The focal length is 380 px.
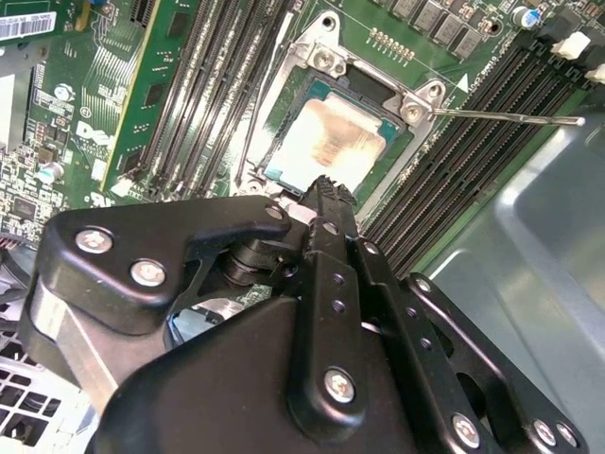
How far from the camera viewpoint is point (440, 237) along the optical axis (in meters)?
0.210

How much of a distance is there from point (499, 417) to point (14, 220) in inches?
9.82

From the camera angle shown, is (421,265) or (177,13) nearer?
(177,13)

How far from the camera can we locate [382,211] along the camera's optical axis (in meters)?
0.202

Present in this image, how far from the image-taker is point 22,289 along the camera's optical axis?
0.732ft

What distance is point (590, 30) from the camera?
14.6 centimetres

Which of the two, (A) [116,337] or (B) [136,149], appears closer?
(A) [116,337]

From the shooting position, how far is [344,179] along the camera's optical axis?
18.6 cm

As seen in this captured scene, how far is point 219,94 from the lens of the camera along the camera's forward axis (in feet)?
0.558

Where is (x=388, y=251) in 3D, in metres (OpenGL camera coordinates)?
(0.050, -0.015, -0.217)

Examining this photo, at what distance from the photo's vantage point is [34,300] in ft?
0.230

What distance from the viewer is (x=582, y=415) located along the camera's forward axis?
0.396 ft

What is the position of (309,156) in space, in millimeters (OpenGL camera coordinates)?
(4, 33, -179)

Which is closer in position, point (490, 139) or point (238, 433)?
point (238, 433)

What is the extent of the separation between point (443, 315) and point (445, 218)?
0.107 metres

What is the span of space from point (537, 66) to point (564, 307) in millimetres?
100

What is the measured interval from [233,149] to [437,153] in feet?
0.328

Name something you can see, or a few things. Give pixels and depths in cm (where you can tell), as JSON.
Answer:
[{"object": "cpu", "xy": [331, 142], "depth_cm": 17.5}, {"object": "thin lever rod", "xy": [510, 117]}]
